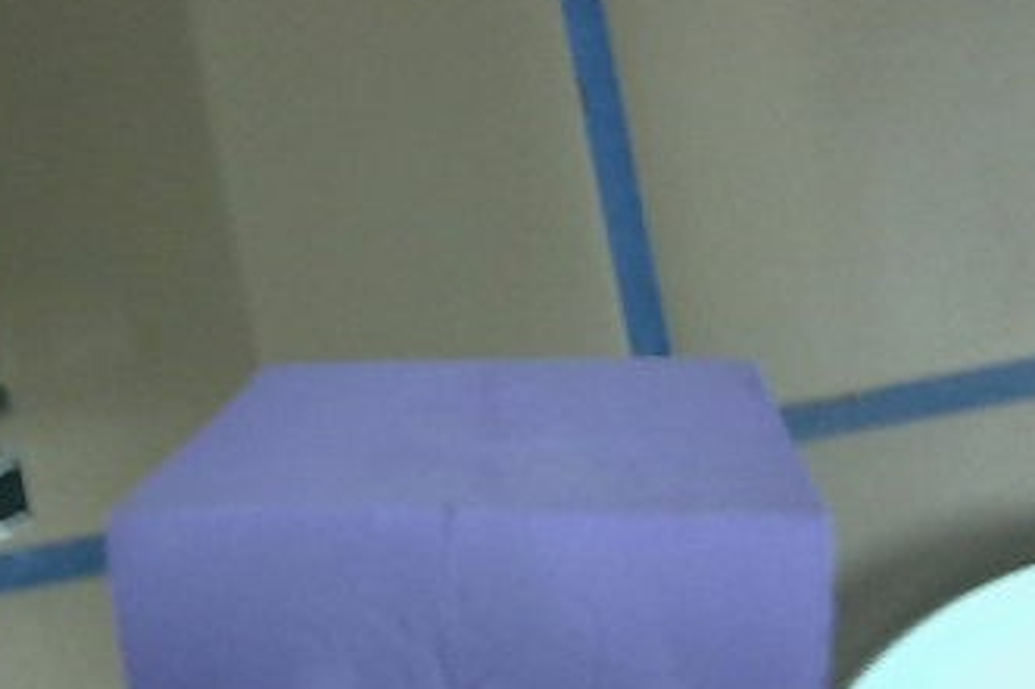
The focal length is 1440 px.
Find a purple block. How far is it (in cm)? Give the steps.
Position in the image: (475, 631)
Endpoints: (129, 667), (827, 667)
Apparent size = 827 - 129 = 698 px
Real size ≈ 6.1 cm
Depth = focal length · real size / apparent size = 1440 · 6.1 / 698 = 12.6 cm
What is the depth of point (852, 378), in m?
0.352
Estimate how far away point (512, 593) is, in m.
0.123
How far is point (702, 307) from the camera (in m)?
0.350
